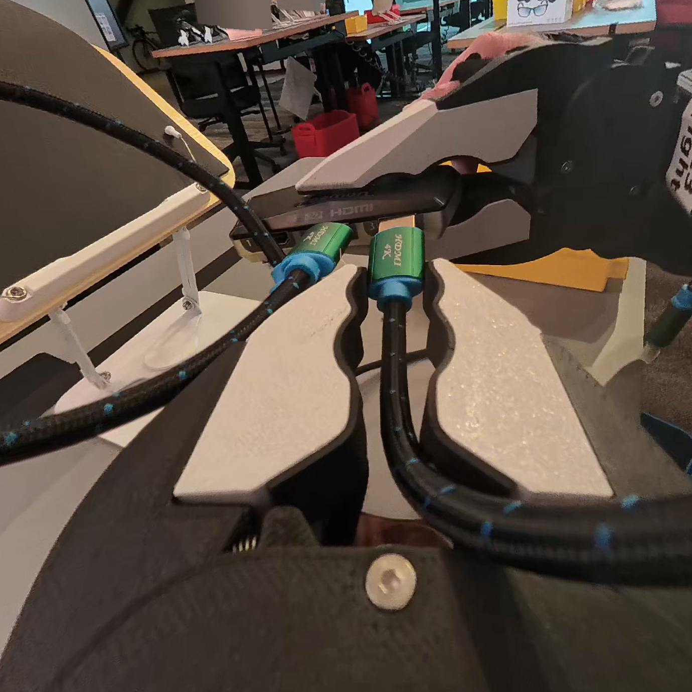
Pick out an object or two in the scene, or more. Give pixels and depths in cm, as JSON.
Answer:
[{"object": "HDMI switch", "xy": [355, 207], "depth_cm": 15.4}, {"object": "green HDMI plug", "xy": [396, 256], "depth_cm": 13.1}]

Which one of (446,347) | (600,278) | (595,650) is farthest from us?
(600,278)

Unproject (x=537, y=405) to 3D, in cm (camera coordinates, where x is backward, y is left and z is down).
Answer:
(-7.5, -3.7, 1.1)

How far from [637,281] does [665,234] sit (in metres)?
0.314

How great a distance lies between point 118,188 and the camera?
15.99 inches

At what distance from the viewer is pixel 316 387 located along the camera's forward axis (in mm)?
84

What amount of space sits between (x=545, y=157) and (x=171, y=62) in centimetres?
315.6

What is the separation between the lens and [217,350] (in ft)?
0.366

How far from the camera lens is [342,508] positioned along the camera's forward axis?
0.338 metres

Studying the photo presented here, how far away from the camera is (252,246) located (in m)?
0.169

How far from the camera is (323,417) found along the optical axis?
0.255 ft

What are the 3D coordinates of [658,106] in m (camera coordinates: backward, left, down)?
(-0.142, -0.129, -0.099)

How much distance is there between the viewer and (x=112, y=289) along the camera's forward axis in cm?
68.3

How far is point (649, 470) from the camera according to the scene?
0.205 feet

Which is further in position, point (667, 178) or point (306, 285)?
point (667, 178)

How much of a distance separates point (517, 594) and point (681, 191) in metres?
0.181

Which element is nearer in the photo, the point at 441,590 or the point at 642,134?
the point at 441,590
